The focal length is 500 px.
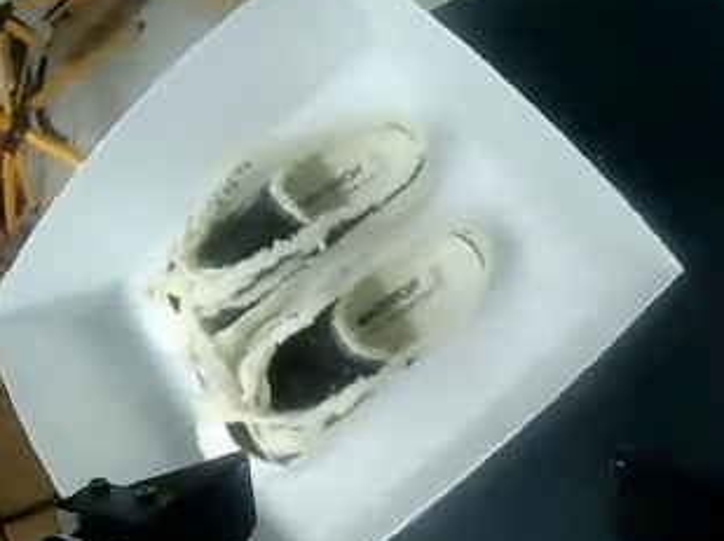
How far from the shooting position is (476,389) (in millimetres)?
350

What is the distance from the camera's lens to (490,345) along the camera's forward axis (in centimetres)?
35.2

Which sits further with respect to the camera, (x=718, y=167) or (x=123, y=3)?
(x=123, y=3)

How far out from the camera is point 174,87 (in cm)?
29.5

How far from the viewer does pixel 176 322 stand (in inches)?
13.81

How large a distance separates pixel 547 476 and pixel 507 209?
0.206 metres

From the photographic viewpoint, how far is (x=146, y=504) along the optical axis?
0.070 metres

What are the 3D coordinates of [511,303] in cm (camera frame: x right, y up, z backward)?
(11.0, -2.4, -35.2)

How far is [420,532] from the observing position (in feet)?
1.135

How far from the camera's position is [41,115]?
1500 millimetres

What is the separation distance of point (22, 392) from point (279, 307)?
21.0 cm

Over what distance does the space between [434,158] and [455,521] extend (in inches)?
11.16

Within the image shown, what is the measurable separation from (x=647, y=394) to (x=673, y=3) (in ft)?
1.202

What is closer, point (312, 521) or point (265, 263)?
point (265, 263)

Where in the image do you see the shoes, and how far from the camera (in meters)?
(319, 296), 0.315 meters

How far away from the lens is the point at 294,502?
0.371 m

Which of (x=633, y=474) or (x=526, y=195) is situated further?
(x=526, y=195)

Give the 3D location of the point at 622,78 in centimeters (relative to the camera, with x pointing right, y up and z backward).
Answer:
(21.7, 16.8, -35.9)
